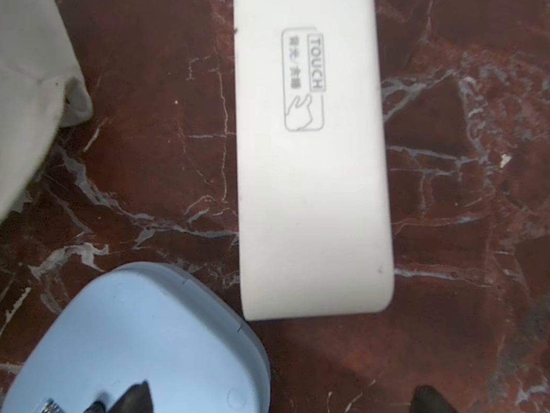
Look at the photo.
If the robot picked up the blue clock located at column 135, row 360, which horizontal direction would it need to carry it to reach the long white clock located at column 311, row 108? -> right
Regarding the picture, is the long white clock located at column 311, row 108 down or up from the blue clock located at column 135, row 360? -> up
